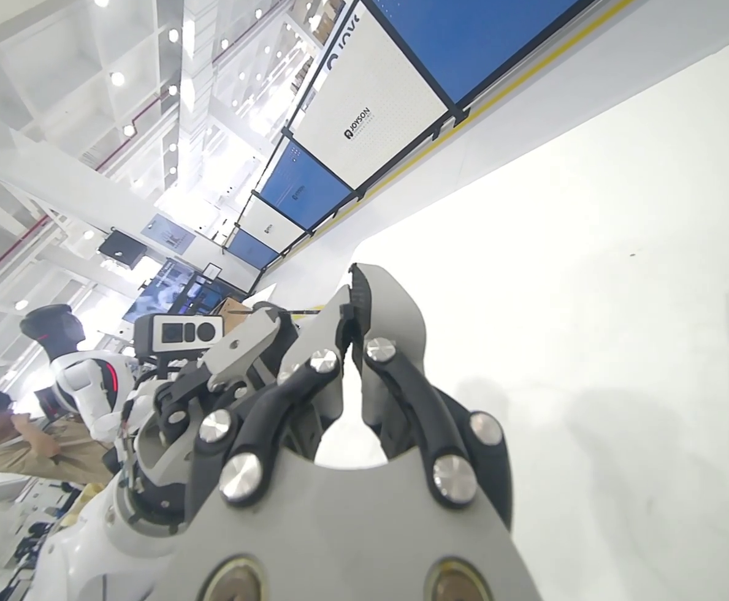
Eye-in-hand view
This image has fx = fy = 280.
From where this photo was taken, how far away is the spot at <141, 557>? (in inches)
8.2 inches
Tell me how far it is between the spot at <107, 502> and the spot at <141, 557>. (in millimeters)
45 millimeters
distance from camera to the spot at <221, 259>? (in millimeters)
4337 millimeters
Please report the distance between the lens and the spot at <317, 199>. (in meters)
3.011 meters
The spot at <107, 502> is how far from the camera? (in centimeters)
21.0 centimeters
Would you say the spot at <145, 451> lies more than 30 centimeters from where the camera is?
Nope
